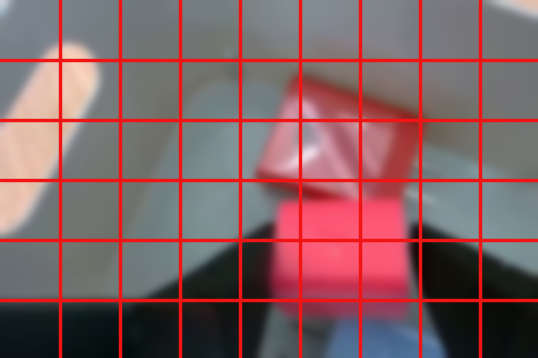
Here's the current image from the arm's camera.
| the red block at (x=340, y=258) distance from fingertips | 2.1 centimetres |
